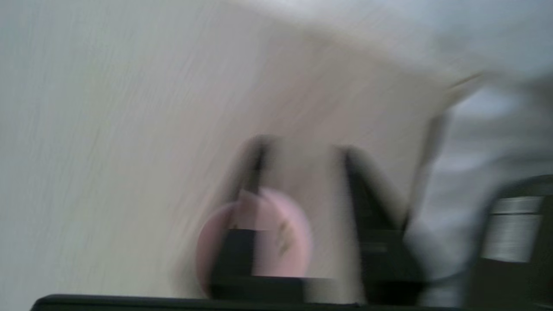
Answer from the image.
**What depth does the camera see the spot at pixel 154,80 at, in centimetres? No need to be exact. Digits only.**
34

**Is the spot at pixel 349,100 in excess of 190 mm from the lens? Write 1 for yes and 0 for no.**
1

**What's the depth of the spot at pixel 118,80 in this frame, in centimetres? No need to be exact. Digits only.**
33

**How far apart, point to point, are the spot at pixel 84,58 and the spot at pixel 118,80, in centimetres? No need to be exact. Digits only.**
5

